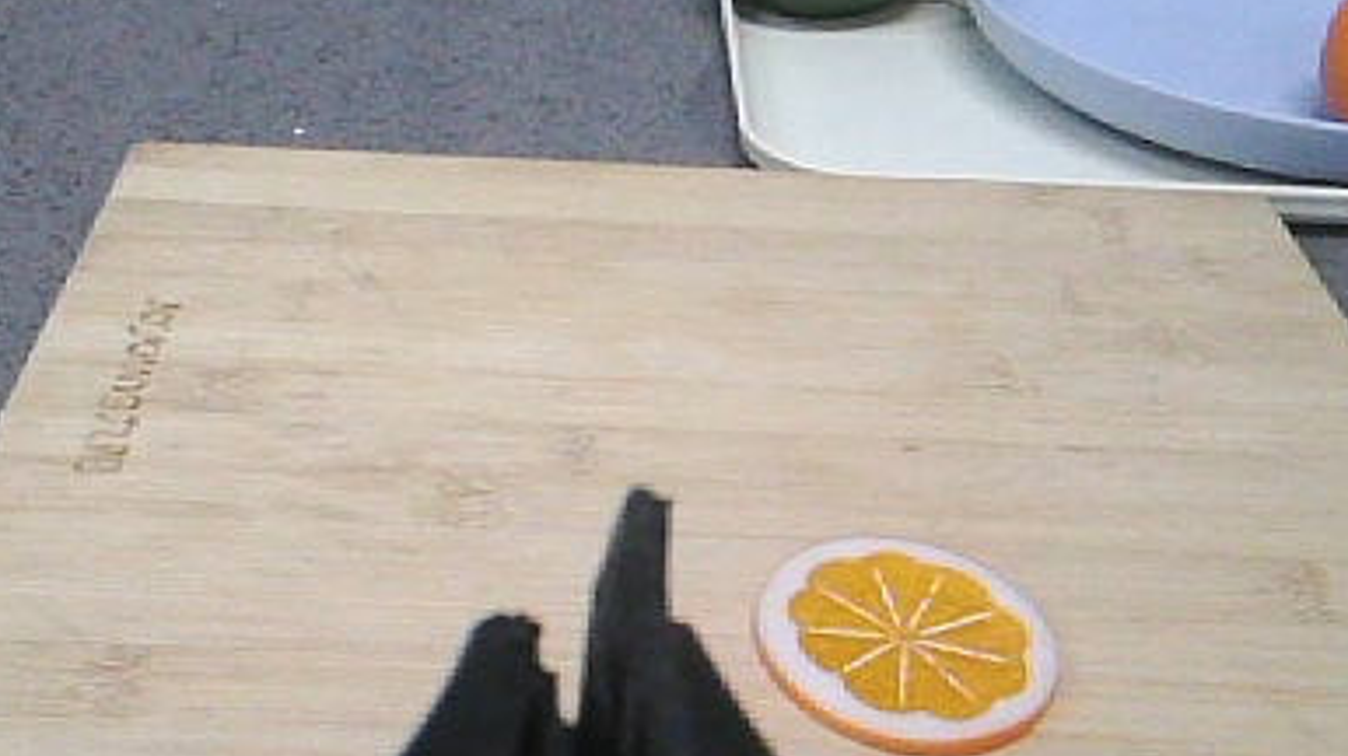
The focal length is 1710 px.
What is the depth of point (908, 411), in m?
0.402
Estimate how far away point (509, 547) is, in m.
0.354
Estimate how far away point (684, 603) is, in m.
0.344
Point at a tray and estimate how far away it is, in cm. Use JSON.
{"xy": [898, 96], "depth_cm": 57.7}
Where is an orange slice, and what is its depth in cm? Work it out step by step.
Location: (891, 638)
Edge pixels: (759, 597), (1048, 694)
Apparent size = sqrt((1048 - 759)**2 + (694 - 597)**2) = 305 px
True size ~ 5.7 cm
Distance = focal length * true size / apparent size = 1710 * 5.7 / 305 = 32.0 cm
